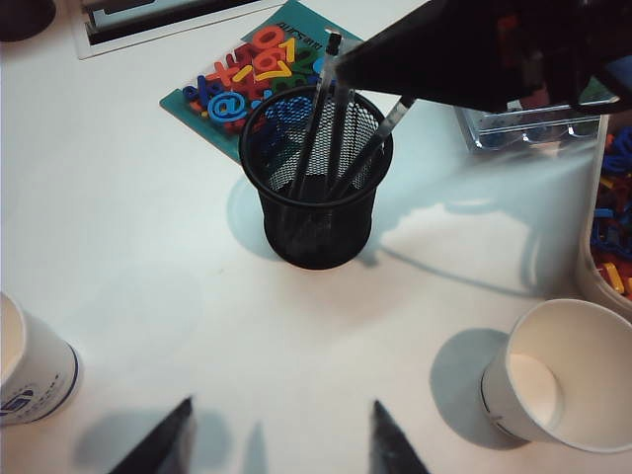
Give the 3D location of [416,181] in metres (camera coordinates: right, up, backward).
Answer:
(0.075, 0.047, -0.367)

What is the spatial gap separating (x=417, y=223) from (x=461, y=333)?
89 mm

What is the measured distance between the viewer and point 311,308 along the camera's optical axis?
319mm

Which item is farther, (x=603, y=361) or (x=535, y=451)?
(x=535, y=451)

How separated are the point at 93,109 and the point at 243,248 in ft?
0.66

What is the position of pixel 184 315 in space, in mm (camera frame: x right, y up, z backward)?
(-99, -55, -318)

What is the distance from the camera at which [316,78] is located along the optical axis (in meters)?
0.40

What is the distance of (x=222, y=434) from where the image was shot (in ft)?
0.93

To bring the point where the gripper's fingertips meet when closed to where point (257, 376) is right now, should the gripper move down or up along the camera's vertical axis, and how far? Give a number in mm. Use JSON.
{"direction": "down", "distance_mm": 54}

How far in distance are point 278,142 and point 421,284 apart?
14.3 centimetres

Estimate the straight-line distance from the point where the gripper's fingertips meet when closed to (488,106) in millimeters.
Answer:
167

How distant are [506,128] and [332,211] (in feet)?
0.63

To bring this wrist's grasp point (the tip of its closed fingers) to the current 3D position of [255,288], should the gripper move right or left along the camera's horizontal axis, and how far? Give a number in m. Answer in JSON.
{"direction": "left", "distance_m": 0.041}

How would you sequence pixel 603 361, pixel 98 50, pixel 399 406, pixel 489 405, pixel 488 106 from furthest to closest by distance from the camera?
pixel 98 50, pixel 399 406, pixel 489 405, pixel 603 361, pixel 488 106

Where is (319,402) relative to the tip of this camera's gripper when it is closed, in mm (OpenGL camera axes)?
(6, -69, -196)

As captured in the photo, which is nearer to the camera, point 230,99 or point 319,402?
point 319,402

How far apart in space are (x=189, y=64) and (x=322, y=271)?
246mm

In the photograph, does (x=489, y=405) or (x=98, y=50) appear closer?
(x=489, y=405)

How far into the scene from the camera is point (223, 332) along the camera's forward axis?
0.31 metres

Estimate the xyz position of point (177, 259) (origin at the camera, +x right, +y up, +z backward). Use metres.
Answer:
(-0.110, -0.016, -0.337)

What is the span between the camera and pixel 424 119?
39.5 cm

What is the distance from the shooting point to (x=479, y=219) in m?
0.35

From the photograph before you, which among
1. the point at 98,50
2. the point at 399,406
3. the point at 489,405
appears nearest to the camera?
the point at 489,405

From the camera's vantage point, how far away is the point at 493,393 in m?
0.26

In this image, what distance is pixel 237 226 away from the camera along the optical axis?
34.9cm

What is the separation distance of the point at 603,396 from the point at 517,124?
208 mm

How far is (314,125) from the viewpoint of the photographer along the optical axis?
11.00 inches
